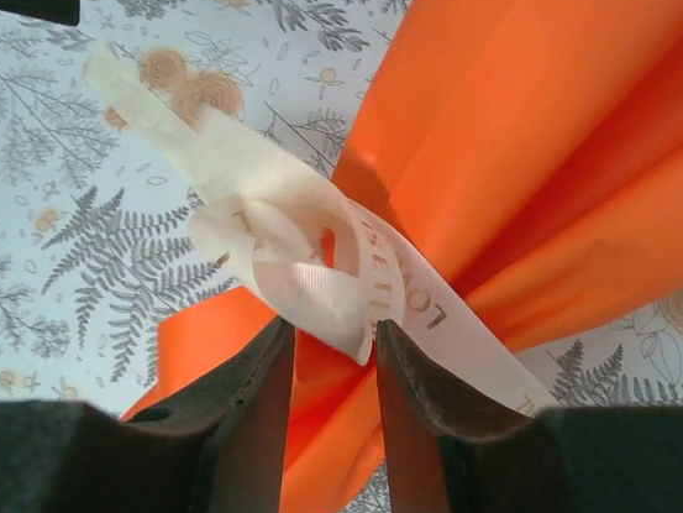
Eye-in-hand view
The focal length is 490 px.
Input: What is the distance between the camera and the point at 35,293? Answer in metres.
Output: Depth: 0.286 metres.
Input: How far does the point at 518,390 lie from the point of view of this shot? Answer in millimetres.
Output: 192 millimetres.
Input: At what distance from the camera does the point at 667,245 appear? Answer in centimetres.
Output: Roughly 17.7 centimetres.
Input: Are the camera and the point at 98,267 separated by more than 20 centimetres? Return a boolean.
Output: True
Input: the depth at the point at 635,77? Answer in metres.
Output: Depth: 0.183 metres.
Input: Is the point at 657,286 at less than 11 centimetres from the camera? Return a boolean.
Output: False
